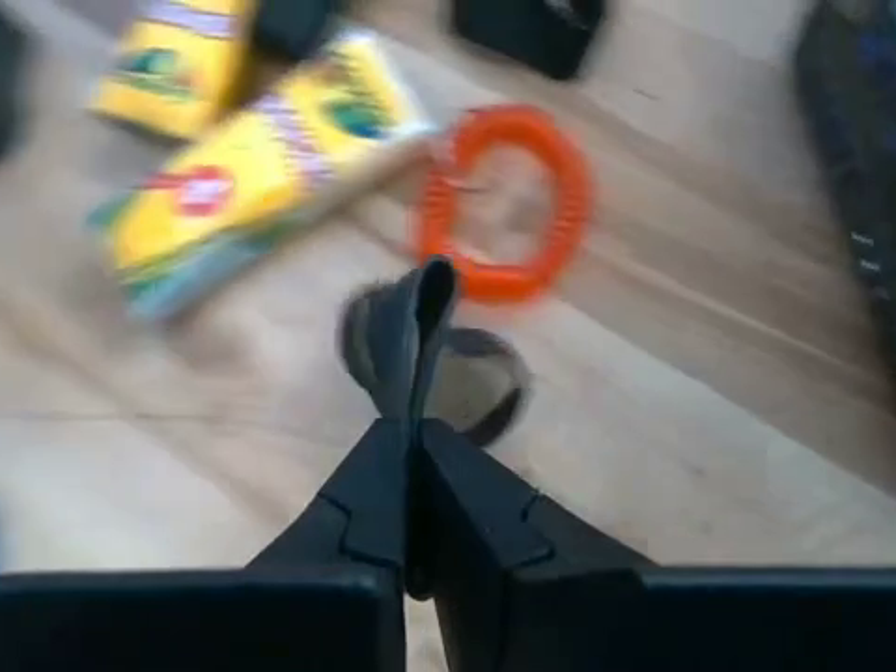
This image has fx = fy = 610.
Q1. What's the grasp width for the yellow crayon packet located at 338,124?
A1. 3 cm

Q2. I'd like the real length of the yellow crayon packet located at 338,124, please.
A2. 9 cm

Q3. Let me know the depth of the orange coil.
A3. 17 cm

